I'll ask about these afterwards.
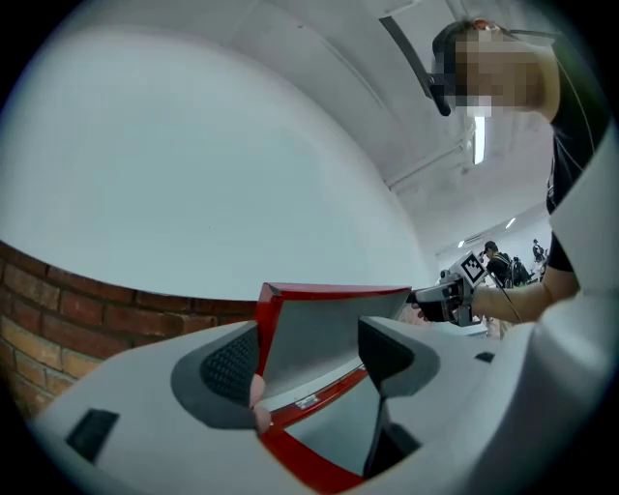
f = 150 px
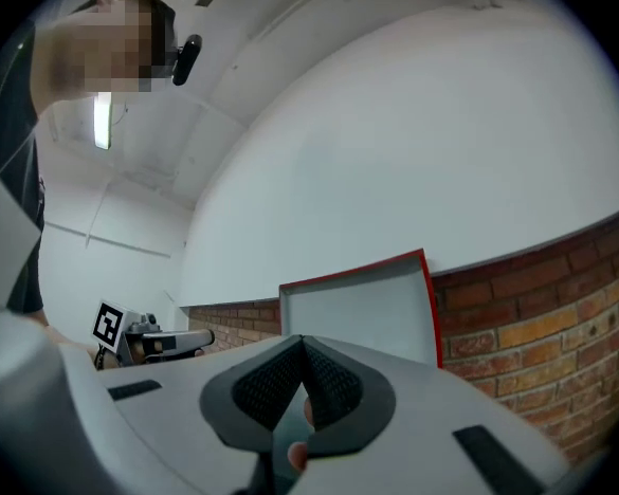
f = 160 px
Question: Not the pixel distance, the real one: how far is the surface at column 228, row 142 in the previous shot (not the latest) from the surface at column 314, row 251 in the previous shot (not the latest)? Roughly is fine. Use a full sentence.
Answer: The surface at column 228, row 142 in the previous shot (not the latest) and the surface at column 314, row 251 in the previous shot (not the latest) are 33 cm apart.

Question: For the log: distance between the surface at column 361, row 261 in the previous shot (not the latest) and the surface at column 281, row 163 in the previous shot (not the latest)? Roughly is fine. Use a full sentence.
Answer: The distance separating the surface at column 361, row 261 in the previous shot (not the latest) and the surface at column 281, row 163 in the previous shot (not the latest) is roughly 40 cm.

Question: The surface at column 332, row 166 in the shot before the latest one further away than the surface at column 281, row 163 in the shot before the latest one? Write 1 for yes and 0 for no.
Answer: 1

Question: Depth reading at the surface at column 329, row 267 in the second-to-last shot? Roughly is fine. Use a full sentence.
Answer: Seen from the camera, the surface at column 329, row 267 in the second-to-last shot lies at a depth of 35 cm.

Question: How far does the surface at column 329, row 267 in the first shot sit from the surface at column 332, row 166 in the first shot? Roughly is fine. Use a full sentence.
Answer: The straight-line distance between the surface at column 332, row 166 in the first shot and the surface at column 329, row 267 in the first shot is 51 cm.

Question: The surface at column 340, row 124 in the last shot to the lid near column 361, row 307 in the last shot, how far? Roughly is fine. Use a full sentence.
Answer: distance from the surface at column 340, row 124 in the last shot to the lid near column 361, row 307 in the last shot is roughly 60 cm

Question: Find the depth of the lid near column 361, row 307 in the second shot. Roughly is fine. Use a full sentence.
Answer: The camera depth at the lid near column 361, row 307 in the second shot is 30 cm.

